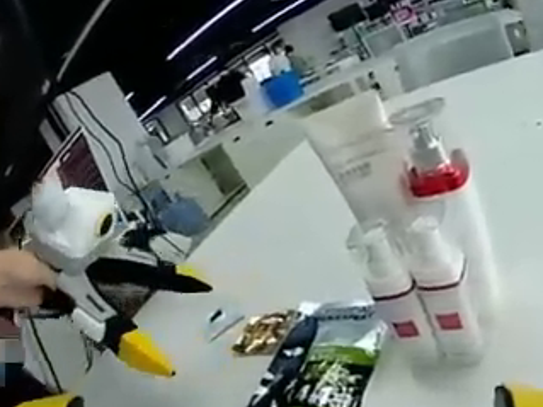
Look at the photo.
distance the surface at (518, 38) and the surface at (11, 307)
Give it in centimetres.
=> 235.7 cm
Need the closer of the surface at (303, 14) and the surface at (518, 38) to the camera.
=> the surface at (518, 38)
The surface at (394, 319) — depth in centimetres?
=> 20.5 cm
